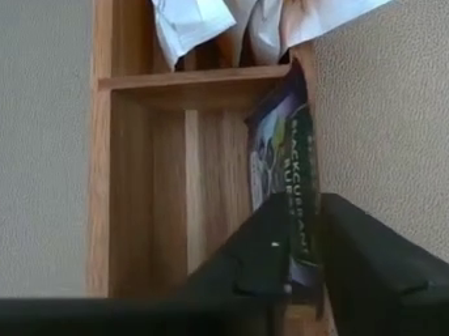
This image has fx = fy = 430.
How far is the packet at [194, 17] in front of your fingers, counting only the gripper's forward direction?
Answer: approx. 3.4 centimeters
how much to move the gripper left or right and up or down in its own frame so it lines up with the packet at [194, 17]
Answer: left by 3.2 centimeters and up by 4.5 centimeters
